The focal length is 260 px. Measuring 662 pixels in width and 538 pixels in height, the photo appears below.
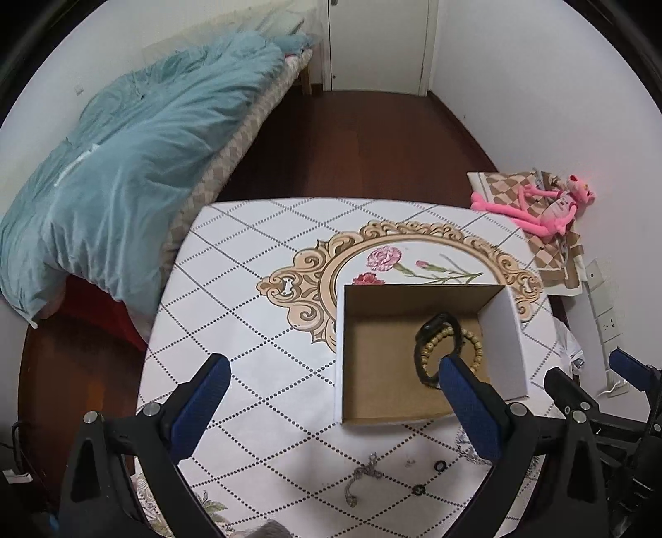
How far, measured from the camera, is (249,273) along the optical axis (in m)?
0.32

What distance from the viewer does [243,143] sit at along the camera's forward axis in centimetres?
56.1

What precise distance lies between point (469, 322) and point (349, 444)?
0.19m

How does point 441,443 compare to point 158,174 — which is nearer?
point 441,443

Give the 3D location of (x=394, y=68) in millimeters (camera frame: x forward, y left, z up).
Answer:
(1548, -522, 1807)

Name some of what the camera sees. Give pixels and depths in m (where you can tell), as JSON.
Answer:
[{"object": "tabletop", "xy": [257, 314], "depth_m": 0.290}, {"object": "bed", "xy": [123, 174]}]

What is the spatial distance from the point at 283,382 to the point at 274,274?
0.443ft

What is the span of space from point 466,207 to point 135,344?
1272 millimetres

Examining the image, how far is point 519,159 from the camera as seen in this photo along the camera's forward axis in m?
0.84

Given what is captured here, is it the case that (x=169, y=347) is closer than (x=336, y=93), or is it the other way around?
(x=169, y=347)

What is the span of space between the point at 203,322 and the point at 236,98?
1.830 ft

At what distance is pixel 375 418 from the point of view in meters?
0.23

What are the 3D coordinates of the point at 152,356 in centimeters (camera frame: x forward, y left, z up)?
(25.9, 23.4, -9.7)

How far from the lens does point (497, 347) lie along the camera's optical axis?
22.9 centimetres

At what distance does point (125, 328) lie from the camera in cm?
36.6

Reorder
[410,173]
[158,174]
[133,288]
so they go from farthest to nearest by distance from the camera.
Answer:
1. [410,173]
2. [158,174]
3. [133,288]

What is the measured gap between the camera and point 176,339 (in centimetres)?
27.3

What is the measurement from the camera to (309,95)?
1734mm
